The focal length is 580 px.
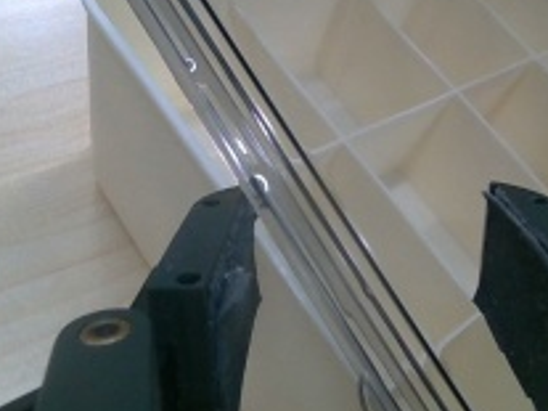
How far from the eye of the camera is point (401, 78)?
21.7 centimetres

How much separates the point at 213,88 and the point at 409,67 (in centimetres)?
13.6

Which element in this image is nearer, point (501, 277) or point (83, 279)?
point (501, 277)

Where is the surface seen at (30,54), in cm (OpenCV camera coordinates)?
(-9.0, -5.6, 21.9)

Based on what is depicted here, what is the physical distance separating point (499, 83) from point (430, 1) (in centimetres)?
5.9

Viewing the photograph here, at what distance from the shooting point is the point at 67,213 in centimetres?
18.9

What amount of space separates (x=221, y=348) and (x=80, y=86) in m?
0.17

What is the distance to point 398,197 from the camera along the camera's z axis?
0.759 ft

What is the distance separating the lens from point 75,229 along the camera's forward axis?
0.19 m

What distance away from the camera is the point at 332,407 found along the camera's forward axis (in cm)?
11.9

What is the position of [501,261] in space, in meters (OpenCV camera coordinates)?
(0.037, 0.009, 0.090)

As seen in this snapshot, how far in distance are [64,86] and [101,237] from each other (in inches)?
2.56

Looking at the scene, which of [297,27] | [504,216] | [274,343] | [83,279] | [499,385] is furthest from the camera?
[297,27]

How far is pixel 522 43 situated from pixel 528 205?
0.572ft

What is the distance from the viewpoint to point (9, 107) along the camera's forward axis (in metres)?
0.20

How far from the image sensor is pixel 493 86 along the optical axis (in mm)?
223

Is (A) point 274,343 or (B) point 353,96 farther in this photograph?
(B) point 353,96

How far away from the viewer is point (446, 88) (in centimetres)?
20.3

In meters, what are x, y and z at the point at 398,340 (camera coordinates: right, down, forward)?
(0.019, 0.020, 0.087)

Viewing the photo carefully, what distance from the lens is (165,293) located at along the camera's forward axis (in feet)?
0.23

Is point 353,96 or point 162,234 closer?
point 162,234

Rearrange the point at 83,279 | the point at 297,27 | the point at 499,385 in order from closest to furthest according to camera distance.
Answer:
the point at 499,385 < the point at 83,279 < the point at 297,27

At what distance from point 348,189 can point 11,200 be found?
0.10 m
